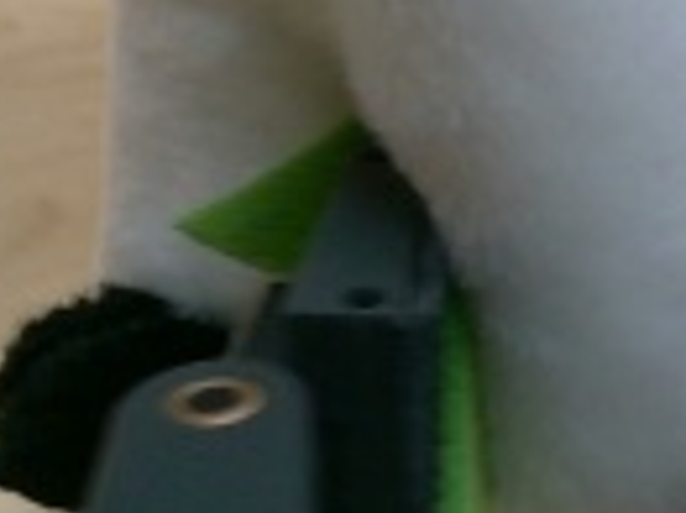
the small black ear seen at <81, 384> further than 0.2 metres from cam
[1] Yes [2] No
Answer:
[2]
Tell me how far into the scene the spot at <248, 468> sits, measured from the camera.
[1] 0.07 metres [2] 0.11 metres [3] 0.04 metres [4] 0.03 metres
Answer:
[1]
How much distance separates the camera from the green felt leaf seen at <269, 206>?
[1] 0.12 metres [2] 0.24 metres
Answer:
[1]
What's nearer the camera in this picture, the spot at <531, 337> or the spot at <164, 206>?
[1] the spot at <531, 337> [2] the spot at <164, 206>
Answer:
[1]
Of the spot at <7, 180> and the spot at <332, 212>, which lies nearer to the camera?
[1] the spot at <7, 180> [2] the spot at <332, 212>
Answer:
[2]
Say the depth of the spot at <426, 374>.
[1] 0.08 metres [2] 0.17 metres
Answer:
[1]
